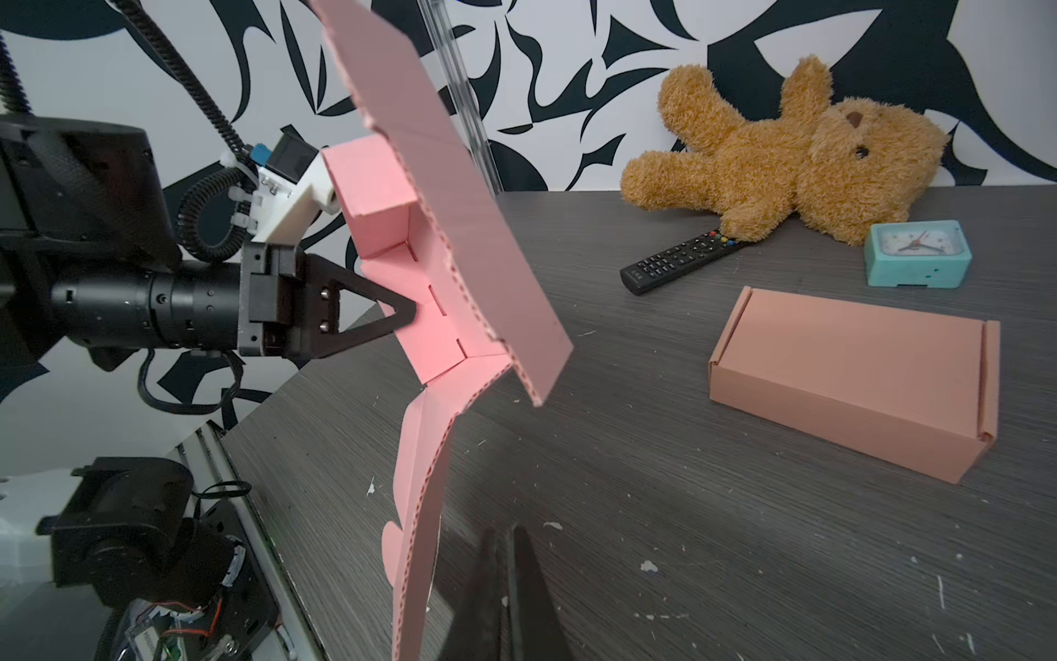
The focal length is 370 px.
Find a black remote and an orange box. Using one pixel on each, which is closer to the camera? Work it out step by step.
Black remote: pixel (684, 258), depth ≈ 45.6 cm
Orange box: pixel (882, 379), depth ≈ 25.5 cm
Compare the depths: 25.5 < 45.6
Closer to the camera: orange box
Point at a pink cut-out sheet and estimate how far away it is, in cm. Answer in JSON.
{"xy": [457, 336], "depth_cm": 28.9}
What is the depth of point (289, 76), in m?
0.593
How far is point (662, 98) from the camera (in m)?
0.518
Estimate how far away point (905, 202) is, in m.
0.370
